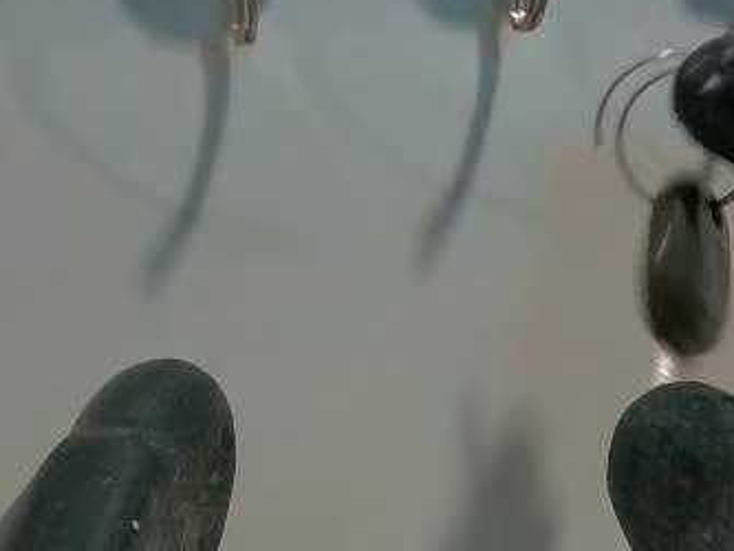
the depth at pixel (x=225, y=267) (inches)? 8.0 in
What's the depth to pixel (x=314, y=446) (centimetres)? 21.4 cm
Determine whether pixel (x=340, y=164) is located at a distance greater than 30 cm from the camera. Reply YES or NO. NO
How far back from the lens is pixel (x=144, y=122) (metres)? 0.195 m
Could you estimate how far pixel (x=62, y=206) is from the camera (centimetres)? 19.4 cm
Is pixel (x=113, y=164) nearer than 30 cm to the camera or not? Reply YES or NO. YES
